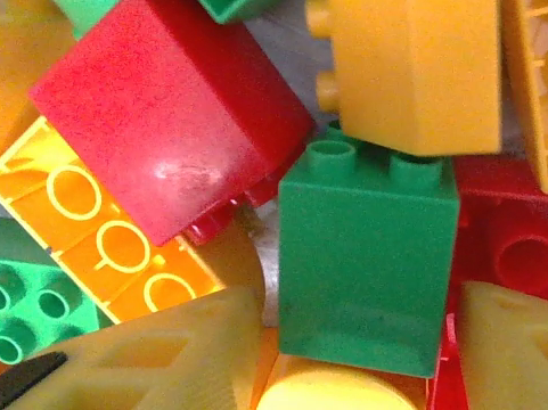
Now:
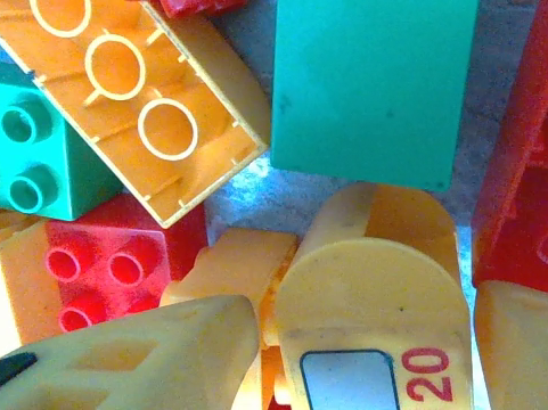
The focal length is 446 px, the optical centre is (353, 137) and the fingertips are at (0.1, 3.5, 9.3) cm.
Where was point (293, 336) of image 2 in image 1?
out of view
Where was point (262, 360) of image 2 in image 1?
out of view
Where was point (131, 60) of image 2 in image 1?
[137, 243]
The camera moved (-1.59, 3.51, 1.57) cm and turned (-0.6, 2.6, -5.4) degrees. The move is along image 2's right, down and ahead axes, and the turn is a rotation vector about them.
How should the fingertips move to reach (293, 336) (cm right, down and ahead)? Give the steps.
Match in image 1: out of view, so can't triangulate
Depth ≈ 8.7 cm
Right of the camera = (x - centre x) * depth / focal length = (293 - 353) * 8.7 / 446 = -1.2 cm
Down from the camera = (y - centre y) * depth / focal length = (336 - 137) * 8.7 / 446 = 3.9 cm
From the fingertips = (right, down, depth) - fingertips = (-1.2, 3.9, 8.7) - (0.1, 3.5, 9.3) = (-1.3, 0.4, -0.6) cm
Between the fingers? yes
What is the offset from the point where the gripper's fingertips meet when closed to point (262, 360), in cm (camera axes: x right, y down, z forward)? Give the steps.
Match in image 1: out of view, so can't triangulate
Depth ≈ 9.5 cm
Right of the camera = (x - centre x) * depth / focal length = (262 - 353) * 9.5 / 446 = -1.9 cm
Down from the camera = (y - centre y) * depth / focal length = (360 - 137) * 9.5 / 446 = 4.8 cm
From the fingertips = (right, down, depth) - fingertips = (-1.9, 4.8, 9.5) - (0.1, 3.5, 9.3) = (-2.0, 1.3, 0.2) cm
Between the fingers? maybe
